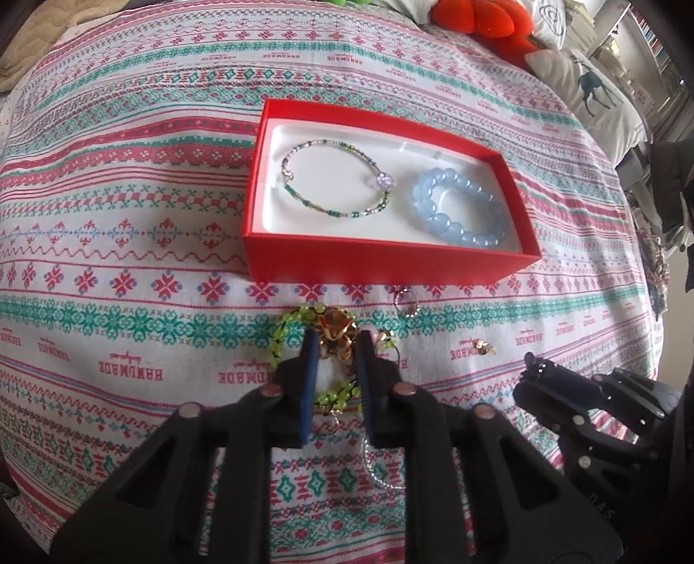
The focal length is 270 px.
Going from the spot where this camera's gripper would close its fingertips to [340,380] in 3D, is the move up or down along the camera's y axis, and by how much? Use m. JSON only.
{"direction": "down", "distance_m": 0.025}

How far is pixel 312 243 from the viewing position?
0.351 ft

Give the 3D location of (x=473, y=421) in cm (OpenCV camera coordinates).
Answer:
(4.2, 4.5, 6.4)

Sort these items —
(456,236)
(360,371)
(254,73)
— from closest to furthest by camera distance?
1. (360,371)
2. (456,236)
3. (254,73)

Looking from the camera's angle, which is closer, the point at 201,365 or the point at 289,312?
the point at 201,365

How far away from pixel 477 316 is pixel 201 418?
182 mm

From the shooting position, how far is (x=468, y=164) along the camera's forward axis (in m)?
0.171

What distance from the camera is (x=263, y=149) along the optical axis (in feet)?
0.424

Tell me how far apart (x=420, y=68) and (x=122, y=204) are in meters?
0.363

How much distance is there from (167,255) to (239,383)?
0.083m

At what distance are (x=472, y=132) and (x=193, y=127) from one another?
11.59 inches

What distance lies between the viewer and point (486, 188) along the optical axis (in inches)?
6.65

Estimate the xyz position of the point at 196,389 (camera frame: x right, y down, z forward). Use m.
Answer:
(-0.072, 0.060, 0.115)

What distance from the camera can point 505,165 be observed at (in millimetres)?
164

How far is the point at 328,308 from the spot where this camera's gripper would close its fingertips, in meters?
0.025

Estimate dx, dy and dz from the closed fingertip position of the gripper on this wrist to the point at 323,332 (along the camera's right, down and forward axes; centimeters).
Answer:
(-0.7, -0.3, 1.5)

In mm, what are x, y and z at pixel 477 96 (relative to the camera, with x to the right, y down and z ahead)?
(202, -253, 279)

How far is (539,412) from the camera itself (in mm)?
100

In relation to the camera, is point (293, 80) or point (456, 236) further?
point (293, 80)

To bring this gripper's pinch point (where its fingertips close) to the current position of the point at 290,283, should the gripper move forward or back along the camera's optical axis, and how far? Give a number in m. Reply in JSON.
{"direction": "forward", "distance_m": 0.024}

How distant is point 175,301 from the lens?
0.418 feet

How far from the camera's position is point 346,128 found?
0.492ft

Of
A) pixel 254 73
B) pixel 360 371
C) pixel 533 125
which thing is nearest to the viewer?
pixel 360 371

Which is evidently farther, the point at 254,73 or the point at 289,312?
the point at 254,73

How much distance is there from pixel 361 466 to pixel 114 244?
0.643 ft

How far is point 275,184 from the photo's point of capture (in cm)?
12.8

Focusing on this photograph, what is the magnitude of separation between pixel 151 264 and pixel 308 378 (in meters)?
0.113
